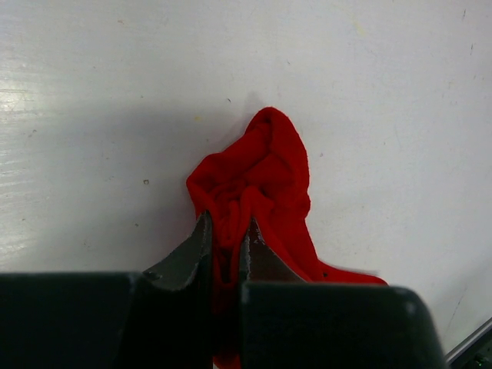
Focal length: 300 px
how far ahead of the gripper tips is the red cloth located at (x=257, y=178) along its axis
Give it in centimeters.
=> 3.0 cm
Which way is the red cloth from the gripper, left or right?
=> right
